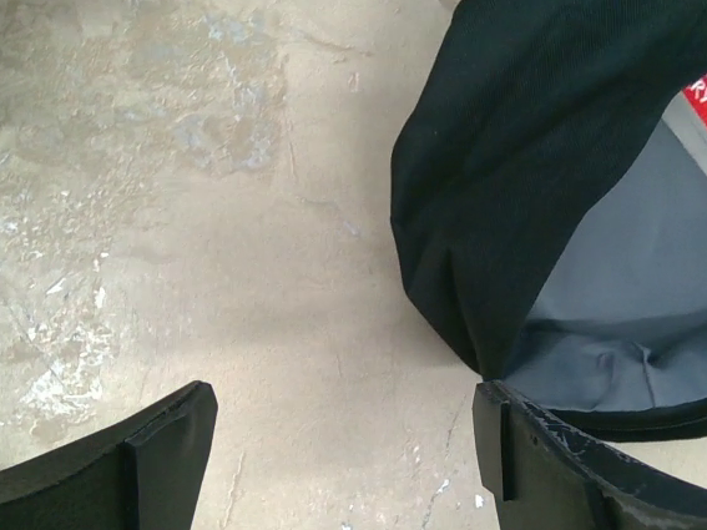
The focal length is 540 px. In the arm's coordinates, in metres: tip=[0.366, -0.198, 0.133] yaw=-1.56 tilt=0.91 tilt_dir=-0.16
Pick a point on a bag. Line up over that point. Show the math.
Bag: at (670, 322)
Spot straight below the gripper: (312, 368)
Gap right in the picture ≈ 0.193 m
Gap up in the picture ≈ 0.024 m
Picture right, in the arm's axes = (cos(yaw), sin(yaw)) = (cos(-1.56), sin(-1.56)) = (0.011, -1.000)
Picture up, in the arm's axes = (-sin(yaw), cos(yaw)) = (1.000, 0.011)
Move = gap right × picture right + gap up × picture up = 0.193 × (0.011, -1.000) + 0.024 × (1.000, 0.011) = (0.026, -0.193) m
Goal = tip + move = (0.366, -0.198) + (0.026, -0.193) = (0.392, -0.391) m
Distance to move = √(0.026² + (-0.193)²) = 0.195 m
Lined up before moving (within 0.02 m)? 0.195 ≥ 0.02, so no
